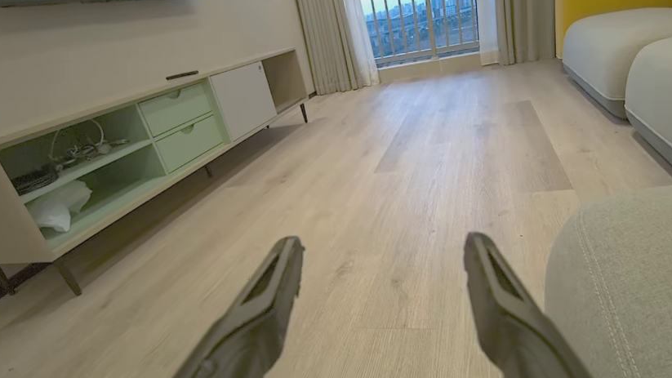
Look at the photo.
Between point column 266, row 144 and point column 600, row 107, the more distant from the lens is point column 266, row 144.
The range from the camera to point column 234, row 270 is 1.24 m.
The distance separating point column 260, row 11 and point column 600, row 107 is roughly 2.35 m.
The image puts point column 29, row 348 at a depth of 1.13 m.
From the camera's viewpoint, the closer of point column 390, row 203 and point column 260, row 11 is point column 390, row 203.
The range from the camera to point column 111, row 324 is 1.13 m.
